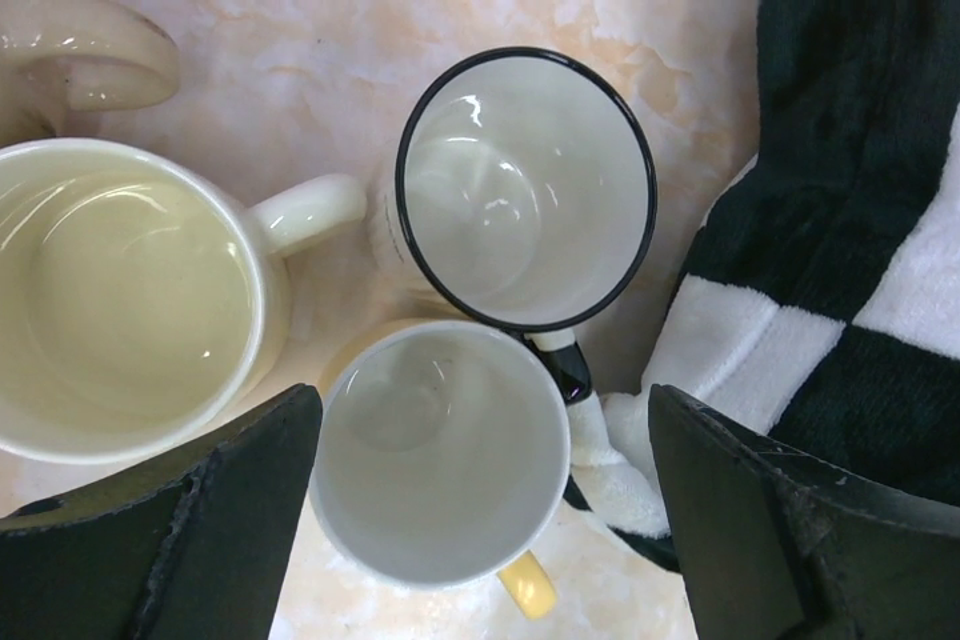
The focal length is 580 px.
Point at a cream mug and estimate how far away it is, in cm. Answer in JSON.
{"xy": [100, 296], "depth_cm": 23.0}
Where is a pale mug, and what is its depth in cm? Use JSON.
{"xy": [482, 486], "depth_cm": 21.4}
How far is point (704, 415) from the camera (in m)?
0.117
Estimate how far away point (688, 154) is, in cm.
30.8
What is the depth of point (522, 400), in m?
0.199
